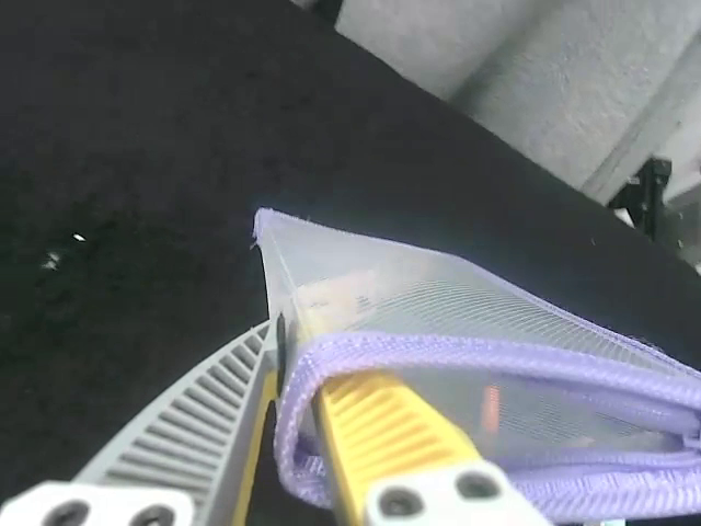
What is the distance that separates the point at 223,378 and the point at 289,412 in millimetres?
16

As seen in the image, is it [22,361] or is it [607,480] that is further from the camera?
[22,361]

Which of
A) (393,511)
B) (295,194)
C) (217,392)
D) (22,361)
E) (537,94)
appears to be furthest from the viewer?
(537,94)

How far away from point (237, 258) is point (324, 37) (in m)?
0.197

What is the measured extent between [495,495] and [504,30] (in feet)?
1.399

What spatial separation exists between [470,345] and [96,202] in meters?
0.231

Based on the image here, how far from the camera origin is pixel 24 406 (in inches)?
8.77

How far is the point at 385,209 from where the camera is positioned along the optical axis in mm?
330

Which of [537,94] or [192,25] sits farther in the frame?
[537,94]

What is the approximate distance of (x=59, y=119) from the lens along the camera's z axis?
0.937 ft

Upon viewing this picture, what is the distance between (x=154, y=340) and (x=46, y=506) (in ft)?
0.623

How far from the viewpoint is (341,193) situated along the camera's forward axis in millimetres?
325

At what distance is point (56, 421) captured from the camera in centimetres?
22.4

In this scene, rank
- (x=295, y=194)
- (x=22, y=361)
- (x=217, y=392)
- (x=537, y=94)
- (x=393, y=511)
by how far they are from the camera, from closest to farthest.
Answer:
(x=393, y=511) < (x=217, y=392) < (x=22, y=361) < (x=295, y=194) < (x=537, y=94)

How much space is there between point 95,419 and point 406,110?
28.4 centimetres

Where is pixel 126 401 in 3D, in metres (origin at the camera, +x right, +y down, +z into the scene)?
(-0.100, 0.069, 0.236)

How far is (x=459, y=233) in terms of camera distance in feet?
1.120

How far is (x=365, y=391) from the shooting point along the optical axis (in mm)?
103

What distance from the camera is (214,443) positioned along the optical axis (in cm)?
8.9

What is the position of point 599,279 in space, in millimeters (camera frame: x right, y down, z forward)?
(190, 17, 364)

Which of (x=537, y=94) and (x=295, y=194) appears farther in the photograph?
(x=537, y=94)

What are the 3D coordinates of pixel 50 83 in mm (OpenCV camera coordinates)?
(-169, -101, 293)

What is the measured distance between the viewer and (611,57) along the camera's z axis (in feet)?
1.411
